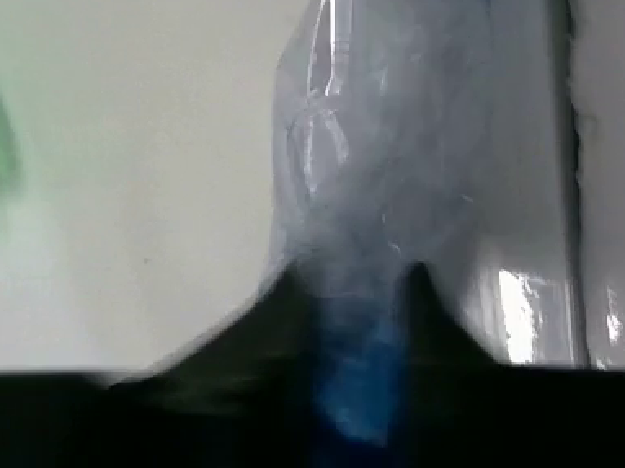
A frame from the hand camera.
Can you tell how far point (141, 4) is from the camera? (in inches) Close to 6.8 in.
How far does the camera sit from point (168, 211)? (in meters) Approximately 0.193 m.
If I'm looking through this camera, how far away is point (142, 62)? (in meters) Roughly 0.178 m.
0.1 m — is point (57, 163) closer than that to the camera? No
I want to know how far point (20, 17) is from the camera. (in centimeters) It's about 18.8 cm away.
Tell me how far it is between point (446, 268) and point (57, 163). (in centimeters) Around 12.2 cm, point to point.
